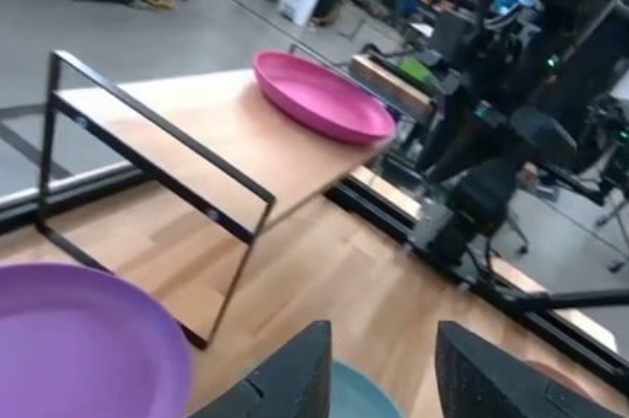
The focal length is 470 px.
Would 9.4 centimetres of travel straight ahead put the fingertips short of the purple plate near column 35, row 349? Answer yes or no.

Yes.

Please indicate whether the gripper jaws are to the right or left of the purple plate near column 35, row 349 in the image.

Right.

